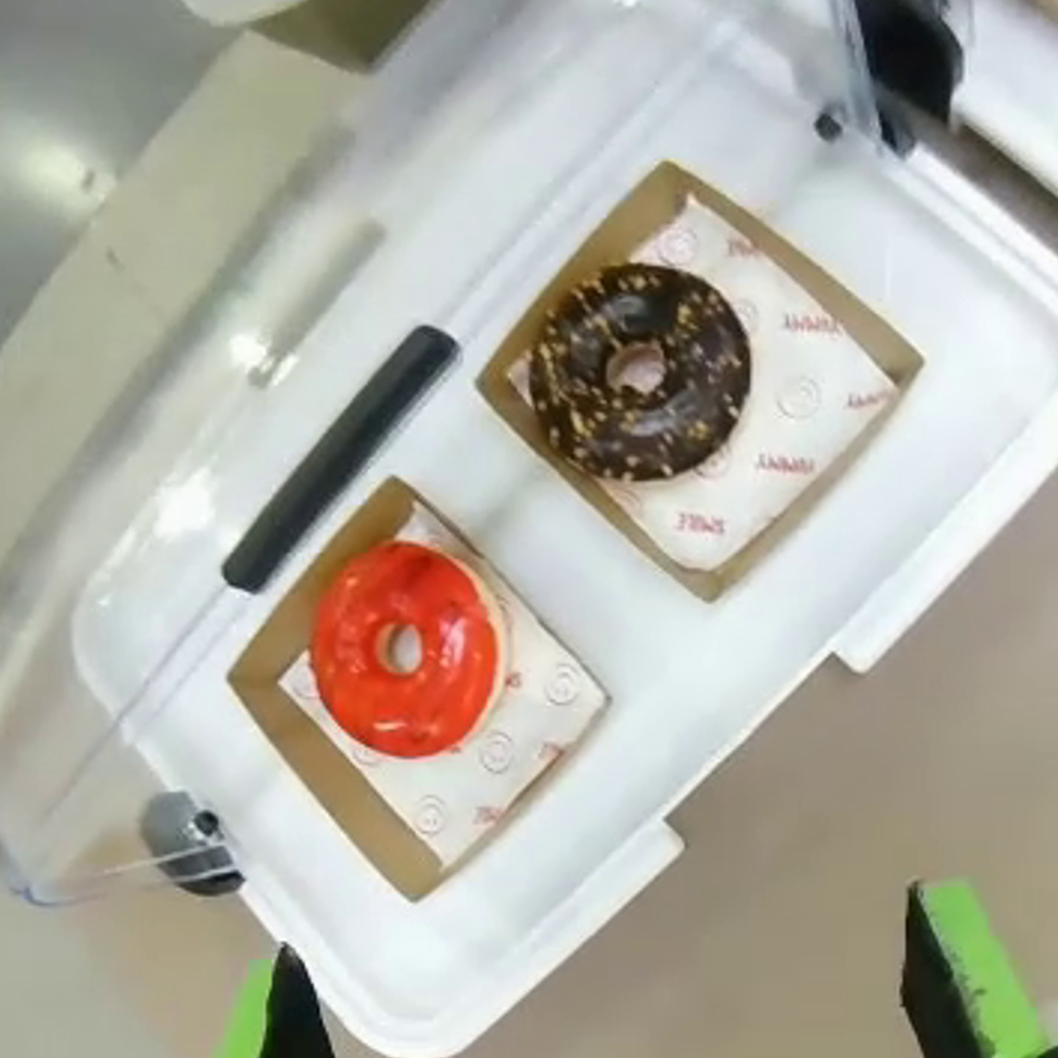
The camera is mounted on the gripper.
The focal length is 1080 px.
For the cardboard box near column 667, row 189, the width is 15 centimetres.
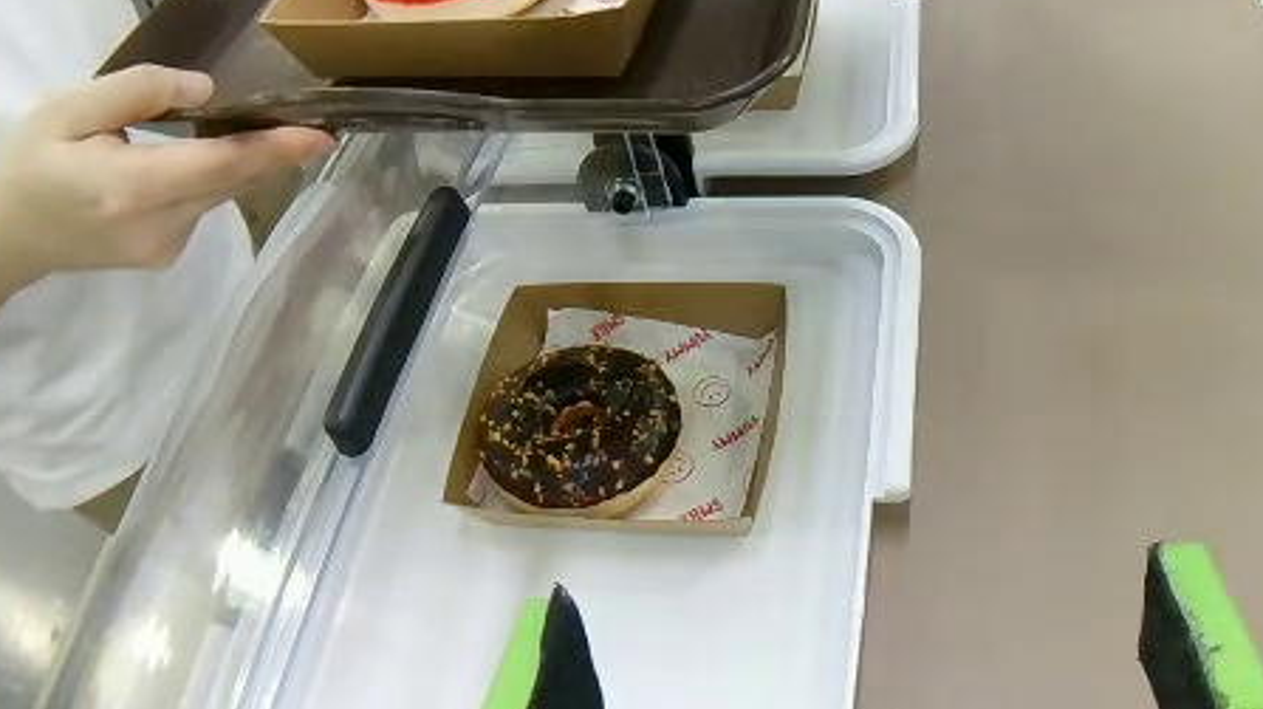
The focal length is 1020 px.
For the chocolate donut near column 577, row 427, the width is 9 centimetres.
